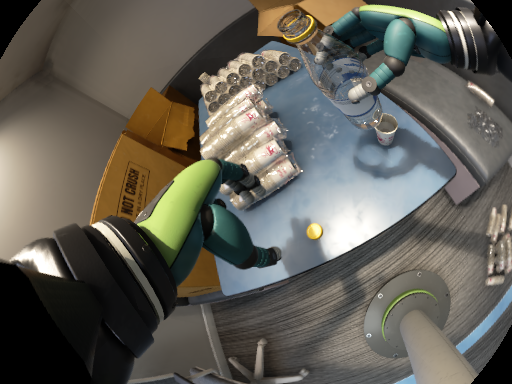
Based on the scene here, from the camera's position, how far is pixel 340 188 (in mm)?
313

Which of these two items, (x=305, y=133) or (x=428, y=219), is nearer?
(x=305, y=133)

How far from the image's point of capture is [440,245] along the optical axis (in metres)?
0.531

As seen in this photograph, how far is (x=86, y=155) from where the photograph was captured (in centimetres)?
96.9

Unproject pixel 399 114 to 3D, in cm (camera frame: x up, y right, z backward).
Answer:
(17.4, 32.1, -26.7)

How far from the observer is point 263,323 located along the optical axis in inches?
38.88

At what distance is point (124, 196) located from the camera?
17.10 inches

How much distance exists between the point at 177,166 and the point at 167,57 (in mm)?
1447

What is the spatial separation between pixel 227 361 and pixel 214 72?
8.995 feet

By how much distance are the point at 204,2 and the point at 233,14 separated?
32.0cm

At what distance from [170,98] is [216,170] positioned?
1.571m

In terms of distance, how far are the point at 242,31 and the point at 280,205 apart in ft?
5.717

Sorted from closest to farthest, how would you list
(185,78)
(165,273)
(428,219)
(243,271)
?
(165,273) < (243,271) < (428,219) < (185,78)

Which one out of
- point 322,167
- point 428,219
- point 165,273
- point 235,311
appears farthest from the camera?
point 235,311

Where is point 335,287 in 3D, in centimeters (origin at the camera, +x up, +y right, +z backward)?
(-55.9, 46.5, -83.7)

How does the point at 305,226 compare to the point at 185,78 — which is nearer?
the point at 305,226

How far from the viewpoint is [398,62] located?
83 millimetres

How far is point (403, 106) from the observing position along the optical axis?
55.9 cm

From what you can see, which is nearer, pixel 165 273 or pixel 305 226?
pixel 165 273

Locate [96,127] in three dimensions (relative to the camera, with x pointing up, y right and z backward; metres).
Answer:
(0.651, -1.611, -1.138)

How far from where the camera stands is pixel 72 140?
33.76 inches

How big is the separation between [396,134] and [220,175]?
365 mm

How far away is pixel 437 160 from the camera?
19.8 centimetres
